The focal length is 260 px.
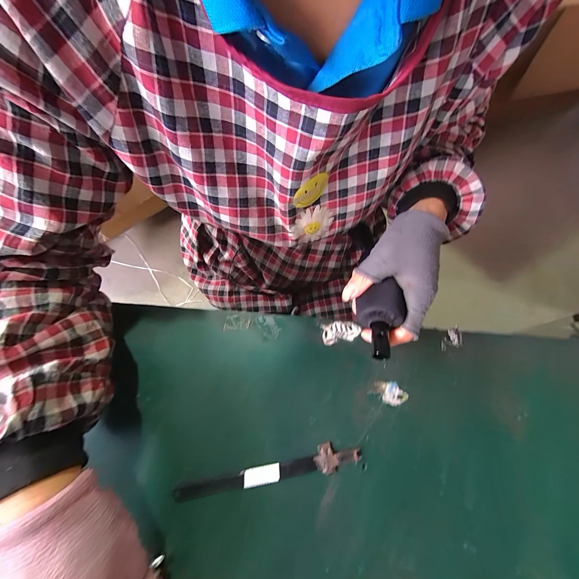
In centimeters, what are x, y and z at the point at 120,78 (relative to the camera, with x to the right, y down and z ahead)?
(-10.5, -13.0, 16.0)

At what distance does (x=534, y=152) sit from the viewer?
1.442m

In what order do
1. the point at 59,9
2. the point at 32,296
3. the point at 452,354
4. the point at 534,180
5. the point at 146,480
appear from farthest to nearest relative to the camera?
the point at 534,180 > the point at 452,354 > the point at 146,480 > the point at 32,296 > the point at 59,9

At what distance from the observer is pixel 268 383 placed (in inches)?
10.59

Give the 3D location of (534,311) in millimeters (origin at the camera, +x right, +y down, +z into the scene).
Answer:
(951, 87, 1003)

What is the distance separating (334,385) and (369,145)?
23.0cm

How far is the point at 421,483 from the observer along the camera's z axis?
9.57 inches

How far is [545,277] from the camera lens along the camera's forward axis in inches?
42.36

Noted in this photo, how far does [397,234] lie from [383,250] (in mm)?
20

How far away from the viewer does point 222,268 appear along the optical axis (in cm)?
42.0

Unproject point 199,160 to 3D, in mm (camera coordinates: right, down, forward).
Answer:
(-69, -100, 199)

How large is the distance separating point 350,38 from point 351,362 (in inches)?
10.16

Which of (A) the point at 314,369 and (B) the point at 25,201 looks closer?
(B) the point at 25,201

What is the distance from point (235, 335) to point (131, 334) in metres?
0.114

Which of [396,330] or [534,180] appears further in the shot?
[534,180]

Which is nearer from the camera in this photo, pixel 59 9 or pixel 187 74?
pixel 59 9

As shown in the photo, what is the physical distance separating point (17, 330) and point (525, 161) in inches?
84.75

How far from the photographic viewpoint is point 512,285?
1134 mm

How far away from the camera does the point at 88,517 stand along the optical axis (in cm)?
17.2

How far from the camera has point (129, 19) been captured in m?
0.137

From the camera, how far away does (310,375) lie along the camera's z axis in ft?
0.891

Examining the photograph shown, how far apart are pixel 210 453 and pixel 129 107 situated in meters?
0.290

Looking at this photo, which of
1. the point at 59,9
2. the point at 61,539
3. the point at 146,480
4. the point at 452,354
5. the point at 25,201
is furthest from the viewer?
the point at 452,354
